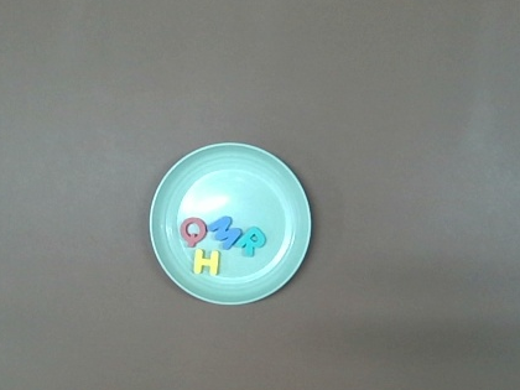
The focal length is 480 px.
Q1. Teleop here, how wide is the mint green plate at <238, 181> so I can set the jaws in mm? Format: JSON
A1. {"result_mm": 199}

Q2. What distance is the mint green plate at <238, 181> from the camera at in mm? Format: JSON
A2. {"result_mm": 607}

